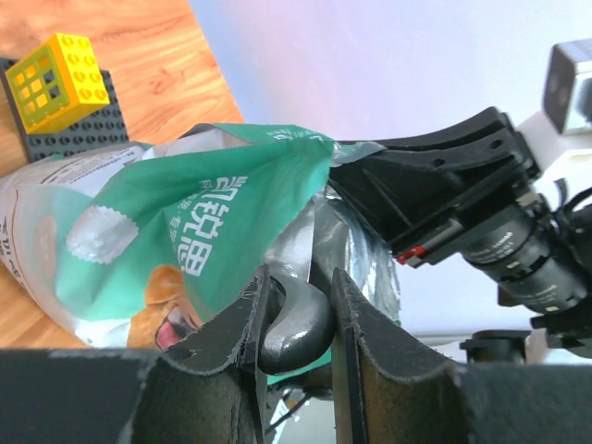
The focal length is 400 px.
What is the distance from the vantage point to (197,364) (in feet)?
0.206

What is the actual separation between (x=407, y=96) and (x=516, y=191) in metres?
0.513

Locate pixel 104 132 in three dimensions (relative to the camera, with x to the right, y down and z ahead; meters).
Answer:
(-0.237, -0.110, 0.499)

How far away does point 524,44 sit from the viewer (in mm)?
595

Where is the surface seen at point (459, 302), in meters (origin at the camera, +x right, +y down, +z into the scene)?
(0.369, 0.181, 0.888)

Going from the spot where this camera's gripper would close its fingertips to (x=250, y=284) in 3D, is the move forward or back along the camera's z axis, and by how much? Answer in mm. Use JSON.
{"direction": "back", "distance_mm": 30}

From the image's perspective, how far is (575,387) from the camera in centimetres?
3.2

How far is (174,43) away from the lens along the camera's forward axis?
2.121 ft

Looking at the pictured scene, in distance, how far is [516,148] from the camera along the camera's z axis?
227 mm

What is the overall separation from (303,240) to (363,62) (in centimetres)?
59.7

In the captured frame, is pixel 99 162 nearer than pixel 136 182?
No

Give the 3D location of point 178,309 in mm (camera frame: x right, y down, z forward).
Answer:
(-81, 61, 278)

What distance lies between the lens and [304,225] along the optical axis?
0.605 ft

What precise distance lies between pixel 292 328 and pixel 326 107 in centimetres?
69.2

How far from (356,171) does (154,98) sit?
0.443m

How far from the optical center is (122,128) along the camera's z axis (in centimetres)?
52.1

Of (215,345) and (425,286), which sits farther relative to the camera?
(425,286)

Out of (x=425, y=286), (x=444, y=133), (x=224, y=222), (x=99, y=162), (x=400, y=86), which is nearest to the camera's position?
(x=224, y=222)

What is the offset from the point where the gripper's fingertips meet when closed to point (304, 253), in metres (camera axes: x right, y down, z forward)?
(0.001, -0.005, 0.021)

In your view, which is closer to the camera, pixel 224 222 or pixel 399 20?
pixel 224 222

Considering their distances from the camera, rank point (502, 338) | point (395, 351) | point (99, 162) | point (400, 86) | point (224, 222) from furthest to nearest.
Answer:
point (400, 86), point (502, 338), point (99, 162), point (224, 222), point (395, 351)

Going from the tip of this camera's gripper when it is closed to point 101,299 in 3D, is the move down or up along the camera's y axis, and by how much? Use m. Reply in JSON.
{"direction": "down", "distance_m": 0.031}

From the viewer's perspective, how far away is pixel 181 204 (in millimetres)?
240

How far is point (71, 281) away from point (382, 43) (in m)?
0.602

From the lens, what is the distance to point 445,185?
0.241 meters

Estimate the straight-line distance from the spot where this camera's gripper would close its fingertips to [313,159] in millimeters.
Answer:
88

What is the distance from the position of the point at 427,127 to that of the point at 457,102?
64mm
